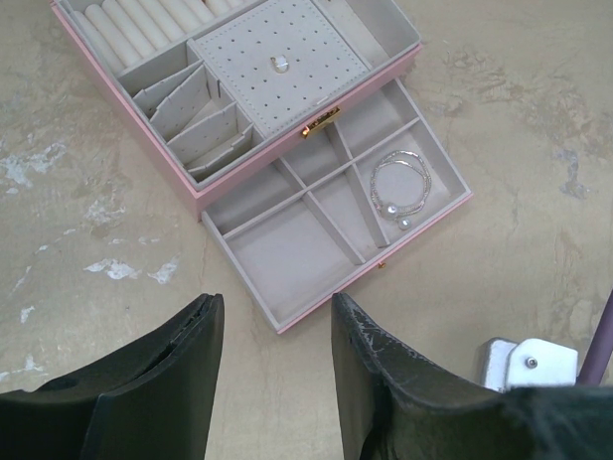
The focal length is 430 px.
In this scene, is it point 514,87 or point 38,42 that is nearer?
point 38,42

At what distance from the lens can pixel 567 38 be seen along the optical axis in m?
0.502

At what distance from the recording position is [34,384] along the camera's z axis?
0.311 m

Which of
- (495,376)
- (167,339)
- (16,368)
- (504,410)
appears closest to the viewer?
(504,410)

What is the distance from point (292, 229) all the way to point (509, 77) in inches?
11.90

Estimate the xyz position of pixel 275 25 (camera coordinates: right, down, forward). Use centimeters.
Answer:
(-2.4, -16.0, 33.2)

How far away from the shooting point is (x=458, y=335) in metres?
0.397

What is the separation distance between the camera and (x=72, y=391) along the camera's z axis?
0.211ft

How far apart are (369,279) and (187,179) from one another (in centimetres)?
18.8

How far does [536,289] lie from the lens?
1.398 feet

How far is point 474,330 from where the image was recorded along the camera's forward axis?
40.2 cm

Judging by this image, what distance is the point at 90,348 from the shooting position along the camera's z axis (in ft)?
1.065

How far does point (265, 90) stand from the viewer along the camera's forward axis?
31.8 centimetres

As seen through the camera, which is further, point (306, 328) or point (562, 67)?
point (562, 67)

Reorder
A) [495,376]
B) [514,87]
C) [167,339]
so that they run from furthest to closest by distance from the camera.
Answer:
1. [514,87]
2. [495,376]
3. [167,339]

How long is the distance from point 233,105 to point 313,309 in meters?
0.167

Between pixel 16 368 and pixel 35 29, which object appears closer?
pixel 16 368

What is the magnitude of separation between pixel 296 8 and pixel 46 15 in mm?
222

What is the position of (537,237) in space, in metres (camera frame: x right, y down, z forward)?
(0.236, 0.008, 0.438)

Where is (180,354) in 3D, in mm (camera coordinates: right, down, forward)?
(-27, 27, 91)

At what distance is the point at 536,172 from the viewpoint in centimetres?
45.4

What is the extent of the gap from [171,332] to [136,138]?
29.0 centimetres

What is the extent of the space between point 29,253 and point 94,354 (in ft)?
0.308
